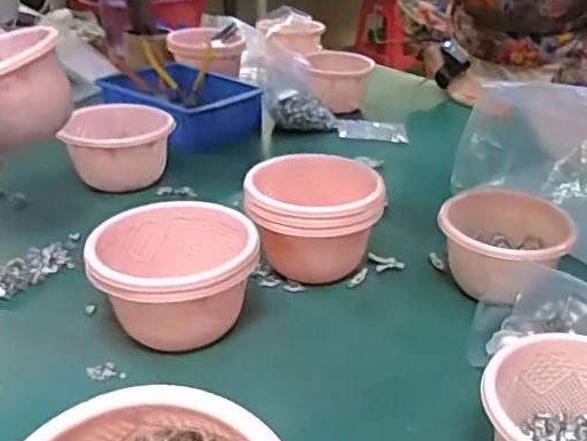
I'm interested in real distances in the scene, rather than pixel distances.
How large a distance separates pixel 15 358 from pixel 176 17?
112.4 centimetres

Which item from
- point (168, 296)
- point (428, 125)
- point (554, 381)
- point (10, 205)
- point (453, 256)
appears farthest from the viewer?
point (428, 125)

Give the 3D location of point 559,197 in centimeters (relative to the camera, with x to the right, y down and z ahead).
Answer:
(34.3, -3.1, 78.4)

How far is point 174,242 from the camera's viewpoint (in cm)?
67.7

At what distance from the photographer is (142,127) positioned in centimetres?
93.7

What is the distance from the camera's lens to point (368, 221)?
0.685 m

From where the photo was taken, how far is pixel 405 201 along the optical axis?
901mm

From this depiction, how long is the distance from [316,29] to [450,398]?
1036 mm

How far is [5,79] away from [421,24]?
0.856 m

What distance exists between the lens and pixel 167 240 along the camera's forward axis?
0.675 metres

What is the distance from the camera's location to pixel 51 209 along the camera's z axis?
0.909 metres

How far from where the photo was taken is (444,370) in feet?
1.869

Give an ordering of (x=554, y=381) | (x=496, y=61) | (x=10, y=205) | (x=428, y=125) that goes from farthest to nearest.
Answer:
(x=496, y=61), (x=428, y=125), (x=10, y=205), (x=554, y=381)

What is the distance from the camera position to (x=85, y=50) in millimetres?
1308

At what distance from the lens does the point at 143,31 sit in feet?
4.421

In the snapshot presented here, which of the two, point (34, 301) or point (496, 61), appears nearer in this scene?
point (34, 301)

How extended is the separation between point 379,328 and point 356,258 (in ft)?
0.351

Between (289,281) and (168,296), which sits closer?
(168,296)

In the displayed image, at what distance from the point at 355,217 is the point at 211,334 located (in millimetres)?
192

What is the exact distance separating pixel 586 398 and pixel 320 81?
81.5 centimetres

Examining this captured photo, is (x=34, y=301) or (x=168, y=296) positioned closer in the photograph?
(x=168, y=296)

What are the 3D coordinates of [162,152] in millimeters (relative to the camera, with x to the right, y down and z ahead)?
(-176, -93, 935)

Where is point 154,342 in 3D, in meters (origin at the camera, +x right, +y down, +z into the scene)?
(-0.122, 0.111, 0.598)
